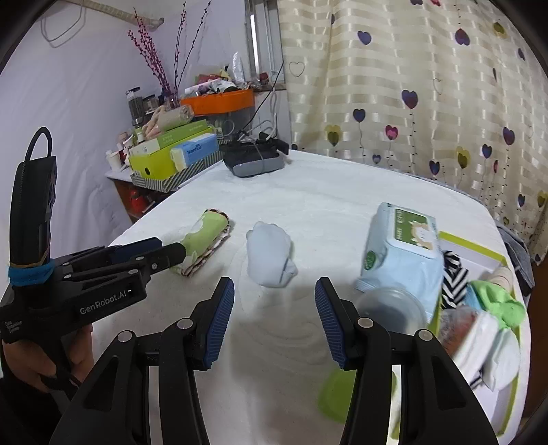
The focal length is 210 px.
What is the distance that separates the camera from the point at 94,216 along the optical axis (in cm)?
82.3

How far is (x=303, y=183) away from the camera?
43.9cm

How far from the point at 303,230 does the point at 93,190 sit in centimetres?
108.9

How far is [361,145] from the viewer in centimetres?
60.3

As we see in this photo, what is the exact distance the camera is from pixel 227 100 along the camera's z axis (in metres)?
0.644

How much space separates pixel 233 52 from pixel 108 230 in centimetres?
109.5

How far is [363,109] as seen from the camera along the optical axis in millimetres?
530

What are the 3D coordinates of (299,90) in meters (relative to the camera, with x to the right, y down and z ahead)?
(0.080, -0.417, 0.528)

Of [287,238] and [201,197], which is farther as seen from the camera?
[201,197]

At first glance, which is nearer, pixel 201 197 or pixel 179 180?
pixel 201 197

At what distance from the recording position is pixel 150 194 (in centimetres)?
100.8

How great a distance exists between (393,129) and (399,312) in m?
0.628

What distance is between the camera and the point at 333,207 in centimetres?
36.3

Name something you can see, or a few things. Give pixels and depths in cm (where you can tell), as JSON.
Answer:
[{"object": "clear tub", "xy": [394, 310]}, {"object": "green roll", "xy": [203, 236], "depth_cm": 28.1}, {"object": "green lid", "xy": [337, 394], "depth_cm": 10.3}, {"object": "green-rimmed box", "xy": [479, 251]}, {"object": "wipes pack", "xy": [400, 250], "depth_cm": 18.2}]

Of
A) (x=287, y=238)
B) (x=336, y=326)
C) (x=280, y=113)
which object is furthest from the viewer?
(x=280, y=113)

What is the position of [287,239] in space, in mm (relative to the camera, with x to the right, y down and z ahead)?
(19, 12, 258)

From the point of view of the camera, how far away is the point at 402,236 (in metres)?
0.194

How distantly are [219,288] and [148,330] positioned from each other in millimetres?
181
